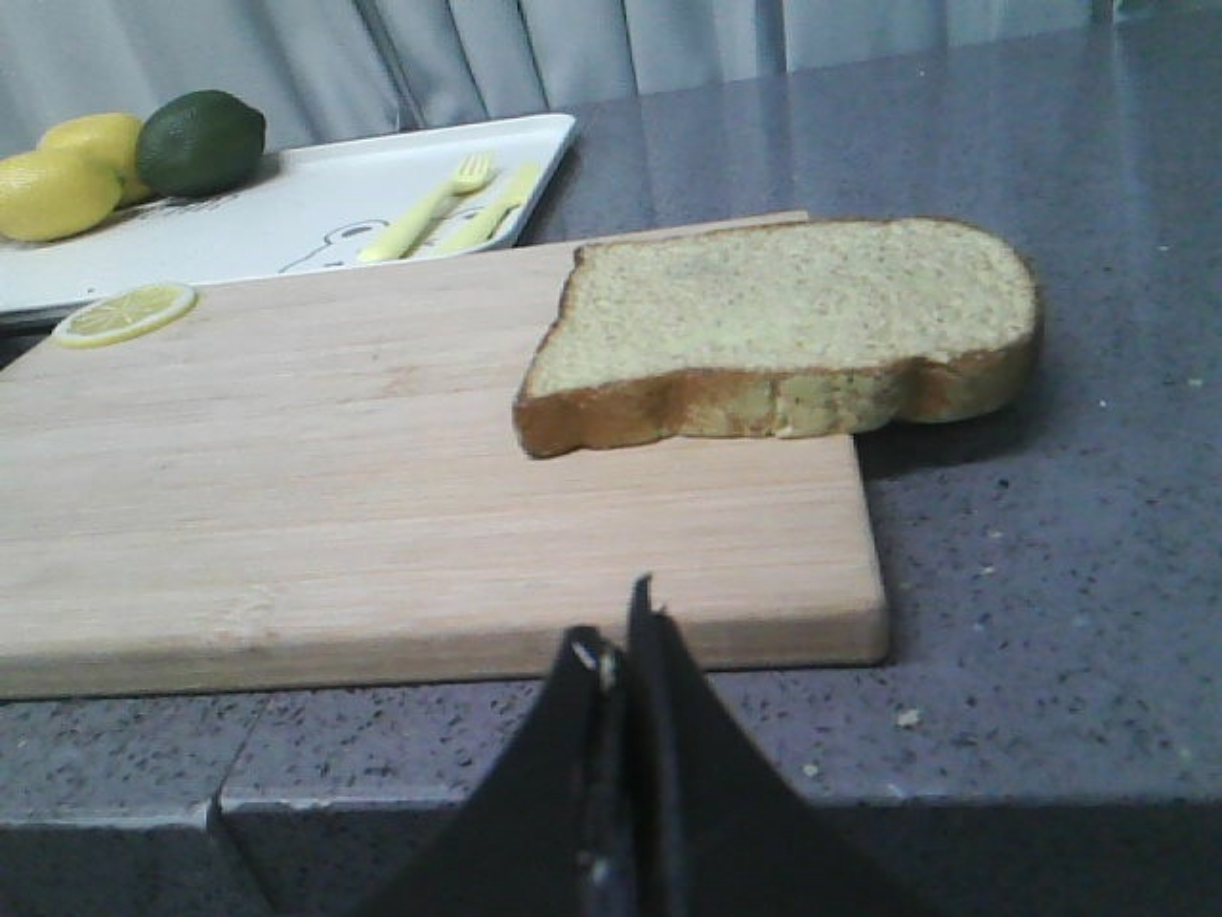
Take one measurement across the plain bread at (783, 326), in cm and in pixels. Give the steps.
Physical size: about 14.1 cm
Edges: (539, 346), (1040, 307)
Apparent size = sqrt((1040 - 539)^2 + (346 - 307)^2) = 503 px
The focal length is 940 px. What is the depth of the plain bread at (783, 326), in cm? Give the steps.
Distance from the camera = focal length * physical size / apparent size = 940 * 14.1 / 503 = 26.3 cm
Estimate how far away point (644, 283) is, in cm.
31.5
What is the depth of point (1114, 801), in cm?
16.4
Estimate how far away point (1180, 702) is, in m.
0.178
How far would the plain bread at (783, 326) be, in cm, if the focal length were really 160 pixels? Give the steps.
Distance from the camera = focal length * physical size / apparent size = 160 * 14.1 / 503 = 4.5 cm
